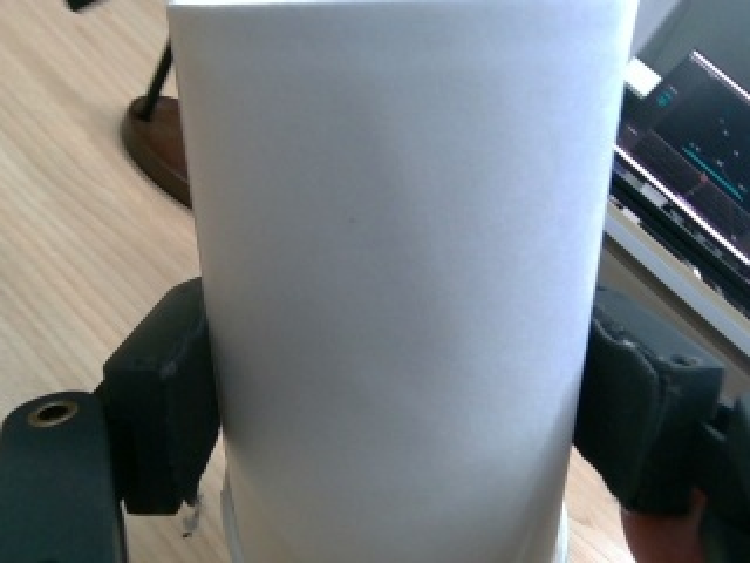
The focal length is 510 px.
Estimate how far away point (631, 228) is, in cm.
137.7
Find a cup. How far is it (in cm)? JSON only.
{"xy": [390, 235], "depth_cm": 5.6}
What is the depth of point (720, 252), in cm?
162.6
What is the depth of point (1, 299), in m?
0.15
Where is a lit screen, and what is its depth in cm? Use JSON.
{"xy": [741, 151], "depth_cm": 155.2}
